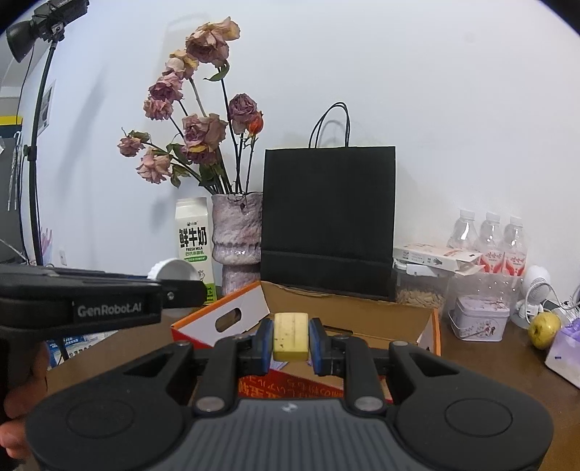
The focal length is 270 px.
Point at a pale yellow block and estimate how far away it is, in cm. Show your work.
Position in the image: (290, 326)
Endpoints: (290, 312), (290, 361)
Size in pixels = 361 - 312 = 49 px
Real size ≈ 2.3 cm
Distance = focal length * real size / size in pixels = 270 * 2.3 / 49 = 12.7 cm
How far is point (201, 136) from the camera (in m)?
0.42
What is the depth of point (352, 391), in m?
0.06
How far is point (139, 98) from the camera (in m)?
0.69
